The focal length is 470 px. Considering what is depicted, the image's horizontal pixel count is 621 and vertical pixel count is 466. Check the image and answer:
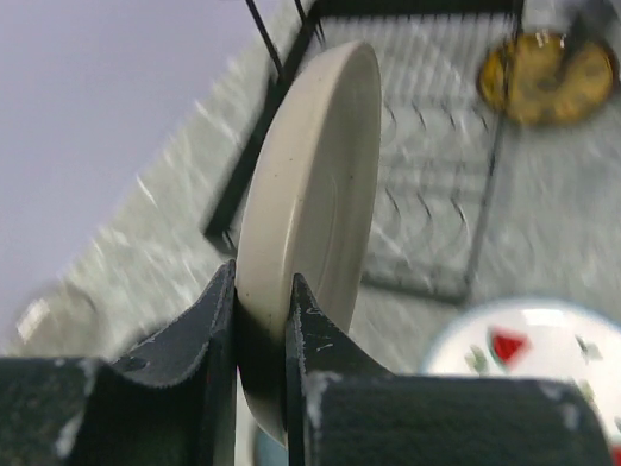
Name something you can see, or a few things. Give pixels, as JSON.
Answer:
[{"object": "taupe plate", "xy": [314, 200]}]

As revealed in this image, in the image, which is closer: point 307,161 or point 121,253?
point 307,161

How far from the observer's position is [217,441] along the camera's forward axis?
81 millimetres

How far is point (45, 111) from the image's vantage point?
1.765 ft

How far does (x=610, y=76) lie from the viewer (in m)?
0.533

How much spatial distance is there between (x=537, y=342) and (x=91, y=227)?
0.574 m

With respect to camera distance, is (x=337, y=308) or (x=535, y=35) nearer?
(x=337, y=308)

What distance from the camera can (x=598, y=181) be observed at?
1.620ft

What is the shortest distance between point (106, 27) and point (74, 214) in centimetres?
24.8

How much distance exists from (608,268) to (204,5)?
61.2cm

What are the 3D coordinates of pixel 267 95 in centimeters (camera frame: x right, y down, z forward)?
(-5.8, -18.3, 61.4)

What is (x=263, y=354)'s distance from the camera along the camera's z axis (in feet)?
0.373

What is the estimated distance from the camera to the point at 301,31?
670 millimetres

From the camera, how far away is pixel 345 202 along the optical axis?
0.712 feet

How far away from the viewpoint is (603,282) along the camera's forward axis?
1.471 feet

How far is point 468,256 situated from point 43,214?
20.51 inches

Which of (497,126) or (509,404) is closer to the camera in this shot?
(509,404)

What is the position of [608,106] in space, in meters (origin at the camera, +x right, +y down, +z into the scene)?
(0.333, -0.142, 0.530)
